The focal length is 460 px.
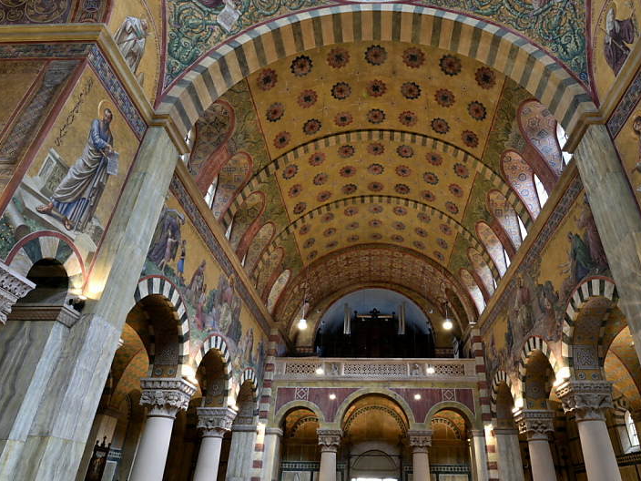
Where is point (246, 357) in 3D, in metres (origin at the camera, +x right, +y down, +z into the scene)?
(-2.28, 3.70, 14.74)

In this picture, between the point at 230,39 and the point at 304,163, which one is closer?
the point at 230,39

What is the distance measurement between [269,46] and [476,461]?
14.3 metres

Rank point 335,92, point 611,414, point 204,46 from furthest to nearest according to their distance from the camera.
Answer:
point 611,414
point 335,92
point 204,46

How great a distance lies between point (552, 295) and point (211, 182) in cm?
856

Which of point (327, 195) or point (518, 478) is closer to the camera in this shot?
point (518, 478)

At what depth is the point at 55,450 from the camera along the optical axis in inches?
214

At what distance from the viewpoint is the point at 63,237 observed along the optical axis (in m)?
6.19

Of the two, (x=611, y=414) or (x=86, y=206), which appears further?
(x=611, y=414)

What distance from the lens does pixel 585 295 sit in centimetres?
816

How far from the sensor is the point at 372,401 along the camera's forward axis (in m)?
18.3

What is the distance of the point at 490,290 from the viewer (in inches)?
608

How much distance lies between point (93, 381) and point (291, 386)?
11968mm

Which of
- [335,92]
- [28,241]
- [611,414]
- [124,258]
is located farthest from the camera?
[611,414]

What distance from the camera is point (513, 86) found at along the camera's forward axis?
10.1 metres

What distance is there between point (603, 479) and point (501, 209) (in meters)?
7.34

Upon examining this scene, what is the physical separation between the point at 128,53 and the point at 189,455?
52.6ft

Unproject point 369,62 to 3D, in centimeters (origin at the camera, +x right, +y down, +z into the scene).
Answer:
(126, -447, 1159)

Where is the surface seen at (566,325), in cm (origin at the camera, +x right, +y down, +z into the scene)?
(510, 176, 892)

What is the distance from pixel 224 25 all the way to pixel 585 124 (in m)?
6.95

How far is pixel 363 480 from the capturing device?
1967 centimetres

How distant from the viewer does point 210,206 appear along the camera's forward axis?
40.4 feet

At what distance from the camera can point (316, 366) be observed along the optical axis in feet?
57.6
